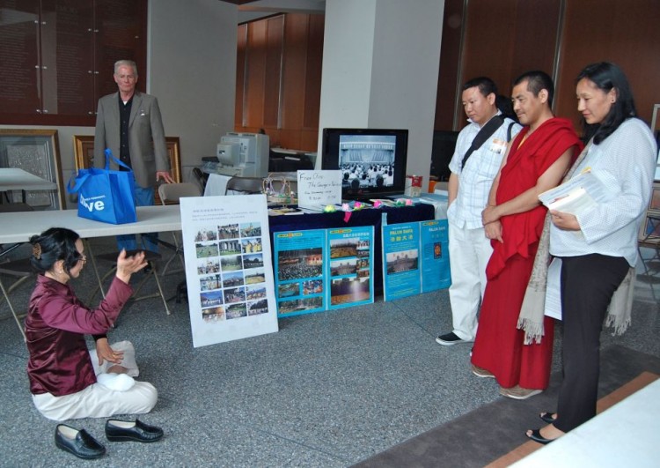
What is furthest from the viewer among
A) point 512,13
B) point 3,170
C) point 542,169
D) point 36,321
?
point 512,13

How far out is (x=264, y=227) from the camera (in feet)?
11.3

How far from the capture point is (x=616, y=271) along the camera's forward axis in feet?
7.13

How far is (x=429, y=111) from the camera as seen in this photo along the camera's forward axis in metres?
6.19

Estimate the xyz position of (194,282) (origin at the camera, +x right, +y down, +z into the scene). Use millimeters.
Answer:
(-773, 277, 3174)

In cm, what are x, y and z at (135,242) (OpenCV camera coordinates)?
(-158, 7, 449)

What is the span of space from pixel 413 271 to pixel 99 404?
264 cm

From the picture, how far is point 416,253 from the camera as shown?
14.3 feet

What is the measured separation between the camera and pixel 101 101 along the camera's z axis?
4.41 m

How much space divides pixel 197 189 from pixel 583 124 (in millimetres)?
3101

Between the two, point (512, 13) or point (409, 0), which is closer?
point (409, 0)

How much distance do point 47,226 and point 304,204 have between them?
1.66 m

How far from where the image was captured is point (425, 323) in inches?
152

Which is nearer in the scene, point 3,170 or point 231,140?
point 3,170

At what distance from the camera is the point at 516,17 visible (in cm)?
801

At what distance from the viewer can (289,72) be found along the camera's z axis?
10336mm

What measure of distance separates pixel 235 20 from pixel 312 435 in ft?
21.1

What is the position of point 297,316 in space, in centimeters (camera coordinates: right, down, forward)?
(-23, 57, 383)

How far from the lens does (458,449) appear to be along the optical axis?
2.38m

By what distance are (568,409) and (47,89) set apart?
592 cm

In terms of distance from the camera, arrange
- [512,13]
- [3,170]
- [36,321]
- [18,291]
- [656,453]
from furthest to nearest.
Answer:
[512,13]
[3,170]
[18,291]
[36,321]
[656,453]

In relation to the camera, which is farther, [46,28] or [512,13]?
[512,13]

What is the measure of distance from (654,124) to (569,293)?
5.50m
